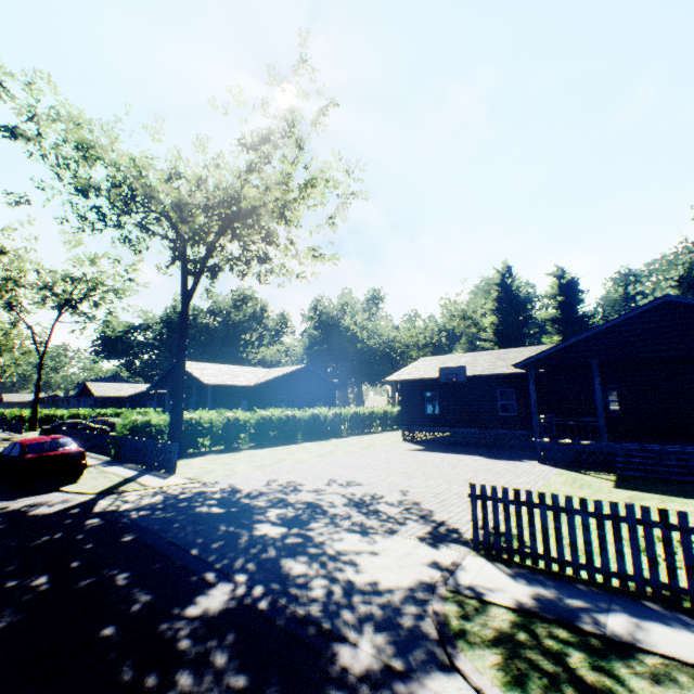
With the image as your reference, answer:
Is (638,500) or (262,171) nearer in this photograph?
(638,500)

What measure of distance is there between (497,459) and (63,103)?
2856cm

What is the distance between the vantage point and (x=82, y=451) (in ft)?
42.6

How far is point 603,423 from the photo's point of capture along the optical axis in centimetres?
1434

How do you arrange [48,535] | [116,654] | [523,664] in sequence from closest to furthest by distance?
[523,664]
[116,654]
[48,535]

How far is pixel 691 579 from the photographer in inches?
183

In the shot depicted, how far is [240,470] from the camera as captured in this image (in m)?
15.1

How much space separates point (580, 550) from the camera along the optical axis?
6.59 m

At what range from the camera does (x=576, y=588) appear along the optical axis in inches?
200

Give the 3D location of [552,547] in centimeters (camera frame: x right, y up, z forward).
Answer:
(400, -389, 675)

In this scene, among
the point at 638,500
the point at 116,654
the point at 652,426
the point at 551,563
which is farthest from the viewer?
the point at 652,426

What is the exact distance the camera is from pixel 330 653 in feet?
12.9

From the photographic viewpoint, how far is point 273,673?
3.63 metres

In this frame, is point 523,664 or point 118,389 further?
point 118,389

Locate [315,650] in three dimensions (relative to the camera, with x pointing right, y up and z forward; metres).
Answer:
(-0.37, -3.47, 3.97)

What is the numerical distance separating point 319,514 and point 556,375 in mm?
17052

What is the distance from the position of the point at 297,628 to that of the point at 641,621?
426 cm

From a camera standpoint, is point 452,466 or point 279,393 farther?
point 279,393

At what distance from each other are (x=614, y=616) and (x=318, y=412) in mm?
25656

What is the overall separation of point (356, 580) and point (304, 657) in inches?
68.4

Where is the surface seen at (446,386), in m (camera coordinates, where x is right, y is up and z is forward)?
(6.88, -2.74, 24.05)

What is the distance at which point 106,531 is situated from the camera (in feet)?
25.6

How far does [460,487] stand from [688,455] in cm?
862
